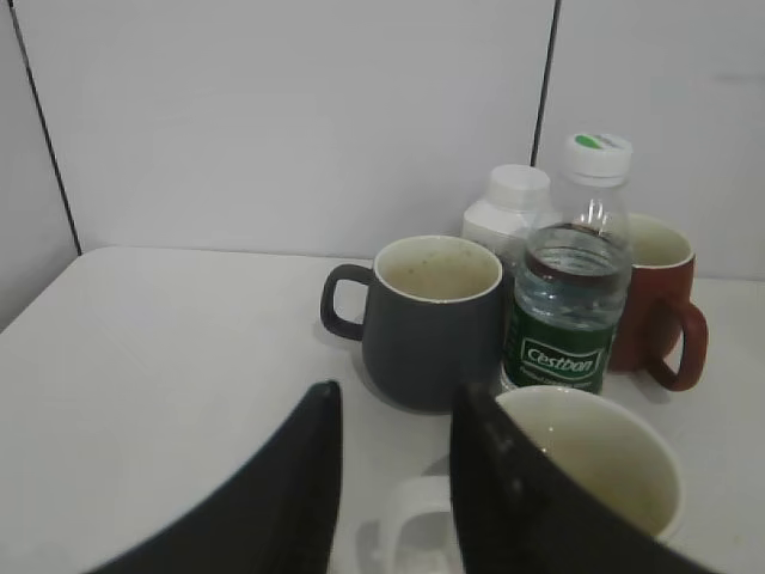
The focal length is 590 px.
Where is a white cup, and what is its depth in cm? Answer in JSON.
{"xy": [595, 441], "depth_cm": 26.2}
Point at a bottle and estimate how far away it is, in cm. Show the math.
Position in the image: (575, 269)
Endpoints: (525, 251), (630, 276)
Size in the image = √((630 − 525)² + (276 − 251)²) = 108 px
Physical size ≈ 5.5 cm
Depth = focal length × physical size / size in the image = 590 × 5.5 / 108 = 30.0 cm
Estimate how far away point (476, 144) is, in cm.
47.7
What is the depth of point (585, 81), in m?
0.445
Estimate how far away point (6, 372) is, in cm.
38.5
